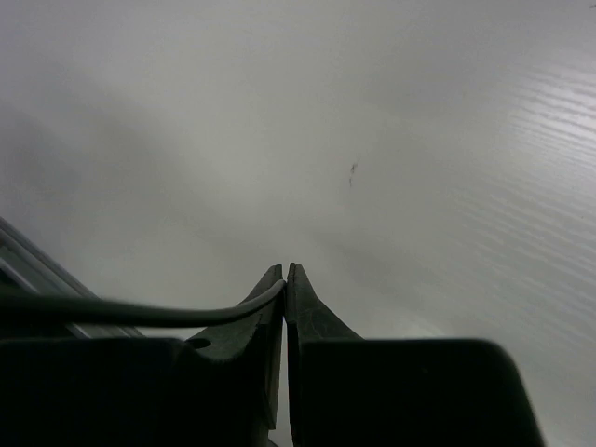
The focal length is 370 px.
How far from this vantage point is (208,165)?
263 mm

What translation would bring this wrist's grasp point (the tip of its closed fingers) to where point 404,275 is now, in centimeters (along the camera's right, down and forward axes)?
(6.5, 0.9, 6.1)

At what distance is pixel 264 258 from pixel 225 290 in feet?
0.13

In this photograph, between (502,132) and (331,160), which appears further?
(331,160)

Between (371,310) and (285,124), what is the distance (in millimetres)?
128

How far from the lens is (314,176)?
0.23m

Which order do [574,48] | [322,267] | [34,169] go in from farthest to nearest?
[34,169] > [322,267] > [574,48]

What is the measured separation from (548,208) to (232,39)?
0.22 meters

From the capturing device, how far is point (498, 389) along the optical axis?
3.1 cm

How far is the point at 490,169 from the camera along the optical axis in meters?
0.19

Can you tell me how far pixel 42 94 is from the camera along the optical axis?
0.34m

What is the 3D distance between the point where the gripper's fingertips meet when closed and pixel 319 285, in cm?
8.6

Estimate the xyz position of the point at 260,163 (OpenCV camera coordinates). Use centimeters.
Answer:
(-2.6, -4.2, 24.5)

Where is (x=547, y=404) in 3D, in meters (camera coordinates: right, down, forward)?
(0.125, 0.090, 0.184)

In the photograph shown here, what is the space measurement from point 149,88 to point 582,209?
0.29 metres

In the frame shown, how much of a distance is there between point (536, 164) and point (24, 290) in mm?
429

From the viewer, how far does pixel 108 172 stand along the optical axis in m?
0.30

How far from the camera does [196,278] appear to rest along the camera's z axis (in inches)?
10.70

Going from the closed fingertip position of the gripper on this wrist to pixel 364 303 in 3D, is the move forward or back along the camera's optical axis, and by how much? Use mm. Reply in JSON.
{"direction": "forward", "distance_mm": 71}

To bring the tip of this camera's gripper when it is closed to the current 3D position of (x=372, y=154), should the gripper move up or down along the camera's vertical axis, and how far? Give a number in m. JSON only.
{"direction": "up", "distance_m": 0.061}

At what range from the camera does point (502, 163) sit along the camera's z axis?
18.7cm

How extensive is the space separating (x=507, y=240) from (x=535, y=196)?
1.01 inches

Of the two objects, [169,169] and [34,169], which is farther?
[34,169]

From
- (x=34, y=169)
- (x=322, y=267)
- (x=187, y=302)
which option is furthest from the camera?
(x=34, y=169)

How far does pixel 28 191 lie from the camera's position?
35.2 centimetres

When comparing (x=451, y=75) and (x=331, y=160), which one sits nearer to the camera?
(x=451, y=75)

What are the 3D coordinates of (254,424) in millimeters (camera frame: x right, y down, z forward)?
(-8, 35, 65)
